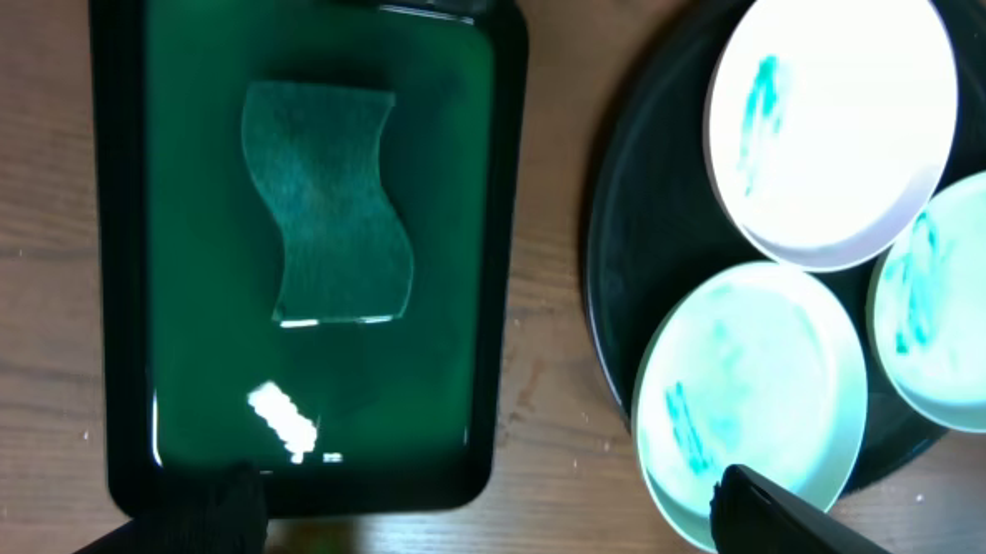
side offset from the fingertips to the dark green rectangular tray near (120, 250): 171 mm left
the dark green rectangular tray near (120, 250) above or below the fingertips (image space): above
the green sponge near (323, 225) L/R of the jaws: left
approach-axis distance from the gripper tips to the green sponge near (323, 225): 181 mm
